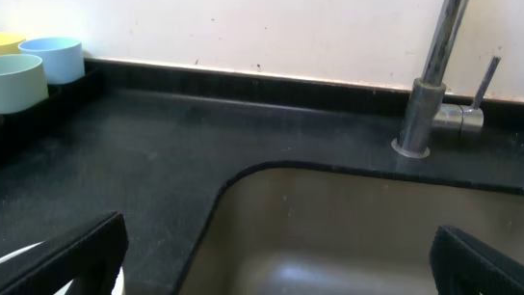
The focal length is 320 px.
Could a small rightward step, from the camera's view, help line the gripper up with the faucet? Answer in JSON.
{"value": "yes"}
To swap the places of the white cup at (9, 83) and the faucet, which way in the image must the white cup move, left or right? Answer in JSON.
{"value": "right"}
Which edge of the image, right or left, is the gripper closer to than the white cup is? Answer in JSON.
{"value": "right"}
